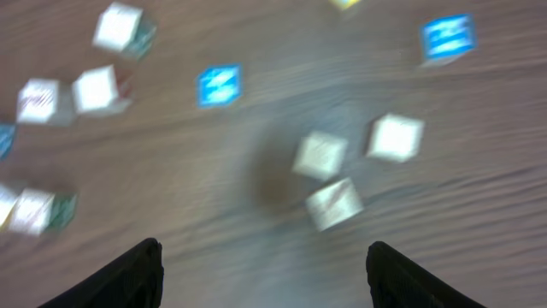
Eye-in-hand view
jaw tips to the wooden cube at pixel (x=394, y=145) forward along the gripper's axis (millimeters): 133
the white cube at pixel (x=333, y=204) sideways correction (millimeters; count left as positive): -50
the wooden cube at pixel (x=394, y=145) sideways distance from gripper (millimeters; count left as positive): -98
forward end effector travel left to the white cube at pixel (x=333, y=204) (millimeters): 116
